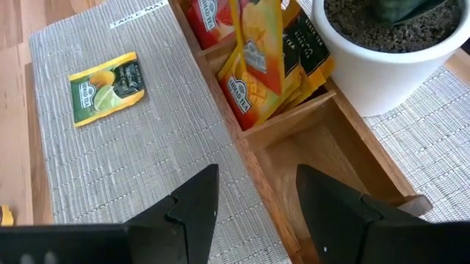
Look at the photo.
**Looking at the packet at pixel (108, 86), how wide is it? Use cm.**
7.5

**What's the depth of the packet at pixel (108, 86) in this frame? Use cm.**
24.2

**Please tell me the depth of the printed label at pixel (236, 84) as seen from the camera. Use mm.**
176

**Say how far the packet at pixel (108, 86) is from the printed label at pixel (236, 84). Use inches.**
5.8

